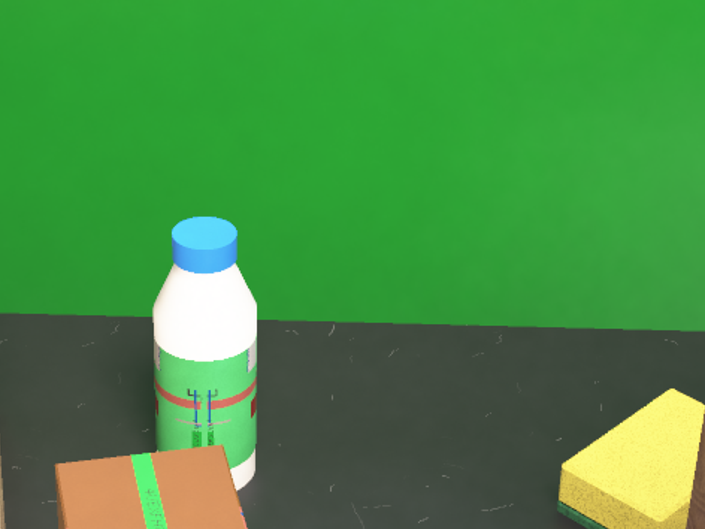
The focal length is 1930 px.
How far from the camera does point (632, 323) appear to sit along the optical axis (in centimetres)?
131.2

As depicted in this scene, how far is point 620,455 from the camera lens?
942mm

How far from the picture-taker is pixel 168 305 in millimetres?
907

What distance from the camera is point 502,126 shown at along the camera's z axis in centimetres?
123.2

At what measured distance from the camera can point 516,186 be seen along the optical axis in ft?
4.12

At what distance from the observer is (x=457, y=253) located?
1282 millimetres

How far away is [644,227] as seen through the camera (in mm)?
1272

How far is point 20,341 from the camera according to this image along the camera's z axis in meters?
1.06

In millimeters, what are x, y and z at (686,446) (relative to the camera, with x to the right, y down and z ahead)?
(165, 90, 949)
